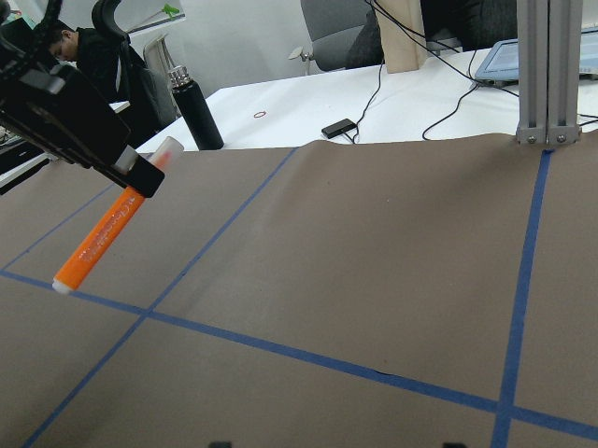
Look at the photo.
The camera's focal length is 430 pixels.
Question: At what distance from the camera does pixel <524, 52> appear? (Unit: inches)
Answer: approx. 19.5 inches

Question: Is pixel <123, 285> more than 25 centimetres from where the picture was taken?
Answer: yes

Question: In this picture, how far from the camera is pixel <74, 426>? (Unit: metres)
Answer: approx. 0.424 metres

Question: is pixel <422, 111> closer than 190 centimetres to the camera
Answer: yes

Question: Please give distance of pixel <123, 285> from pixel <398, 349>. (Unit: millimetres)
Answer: approx. 397 millimetres

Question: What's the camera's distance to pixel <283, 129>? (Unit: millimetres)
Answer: approx. 1161 millimetres

